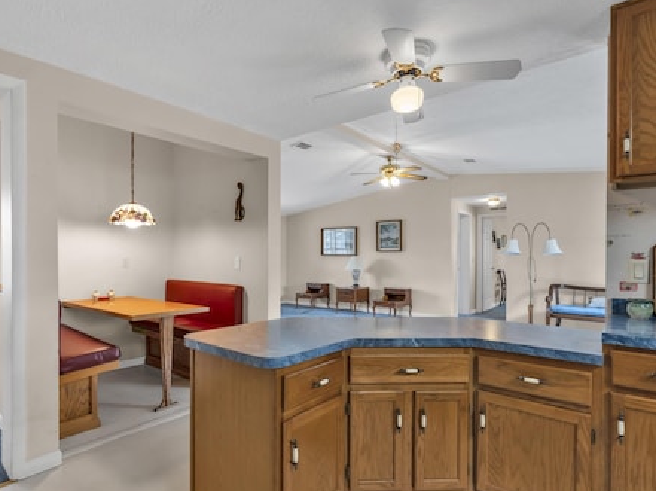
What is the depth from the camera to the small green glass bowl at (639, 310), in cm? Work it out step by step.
Edge pixels: (625, 309), (654, 309)
True size parallel to the image plane ≈ 13.5 cm
Size in pixels = 654 − 625 = 29 px
Focal length ≈ 410 px
Depth = focal length × true size ÷ size in pixels = 410 × 13.5 ÷ 29 = 190.9 cm
